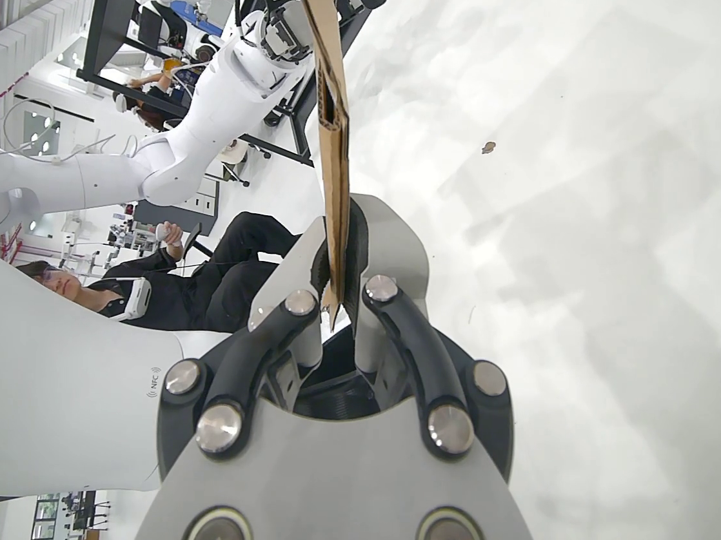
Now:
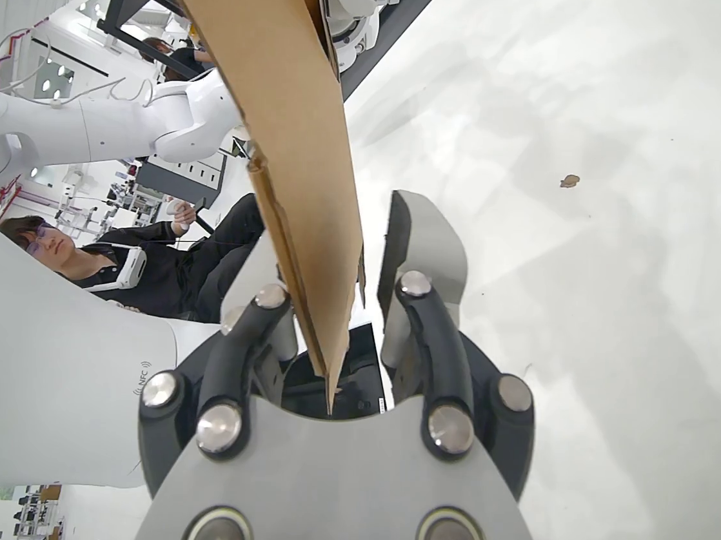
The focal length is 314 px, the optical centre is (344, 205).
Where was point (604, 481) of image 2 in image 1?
[541, 391]
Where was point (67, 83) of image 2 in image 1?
[54, 134]
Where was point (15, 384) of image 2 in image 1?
[39, 396]
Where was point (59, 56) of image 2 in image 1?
[43, 108]
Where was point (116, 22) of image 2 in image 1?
[94, 69]
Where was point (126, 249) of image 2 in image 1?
[131, 280]
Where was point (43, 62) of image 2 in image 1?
[29, 117]
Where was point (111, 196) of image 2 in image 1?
[111, 238]
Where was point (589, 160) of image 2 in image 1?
[504, 126]
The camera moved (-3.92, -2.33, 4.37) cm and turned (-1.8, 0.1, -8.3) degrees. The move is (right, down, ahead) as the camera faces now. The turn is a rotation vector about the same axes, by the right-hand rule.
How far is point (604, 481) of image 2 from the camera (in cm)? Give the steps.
Same point in image 1: (541, 391)
Lens distortion: too large to triangulate
Estimated depth: about 17.2 cm
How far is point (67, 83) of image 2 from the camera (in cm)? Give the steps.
Same point in image 1: (54, 134)
Lens distortion: too large to triangulate
Estimated depth: about 400.8 cm
